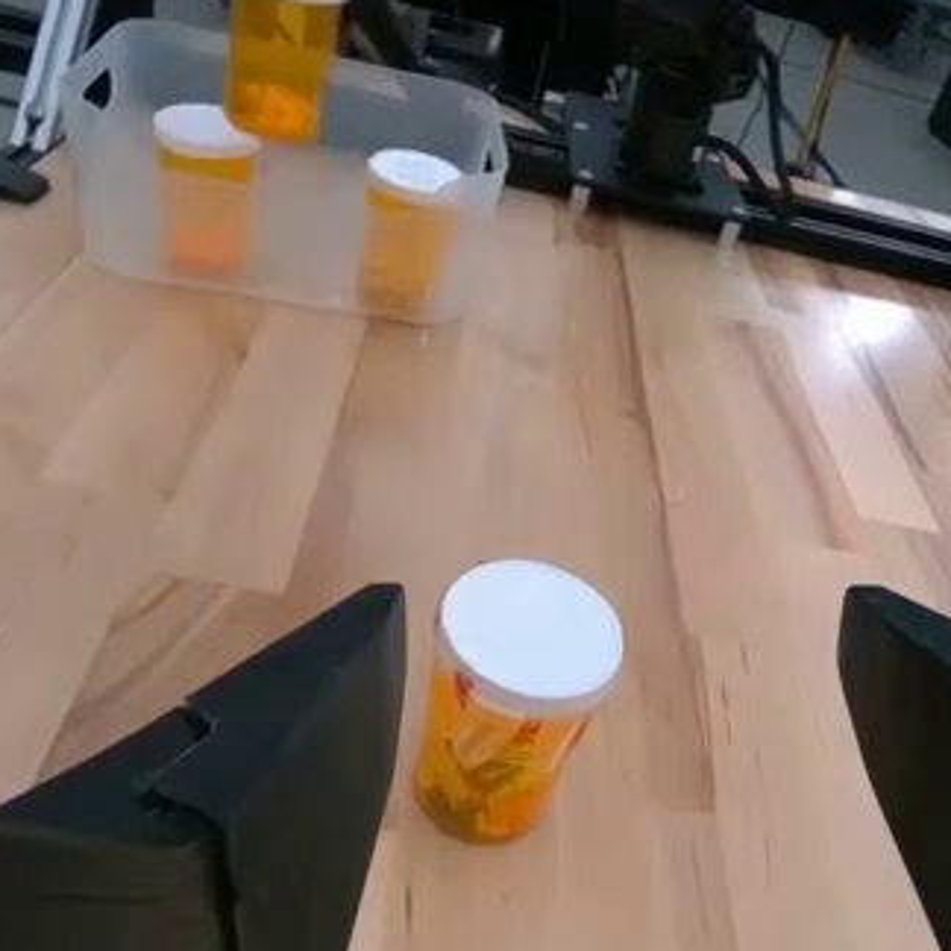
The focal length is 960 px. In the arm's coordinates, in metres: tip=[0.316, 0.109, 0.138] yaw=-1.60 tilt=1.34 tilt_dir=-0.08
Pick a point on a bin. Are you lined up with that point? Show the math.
Bin: at (286, 165)
Where the gripper would land, going straight down: below the image
Offset right in the image ≈ -0.118 m
Offset up in the image ≈ 0.362 m
Image right, in the arm's axes = (cos(yaw), sin(yaw)) = (cos(-1.60), sin(-1.60)) = (-0.029, -1.000)
Image up, in the arm's axes = (-sin(yaw), cos(yaw)) = (1.000, -0.029)
Move = offset right · image right + offset up · image up = -0.118 · (-0.029, -1.000) + 0.362 · (1.000, -0.029) = (0.365, 0.108) m
Goal = tip + move = (0.316, 0.109) + (0.365, 0.108) = (0.681, 0.217) m
Length of the move = √(0.365² + 0.108²) = 0.381 m
Lined up (within 0.02 m)? 0.381 ≥ 0.02, so no
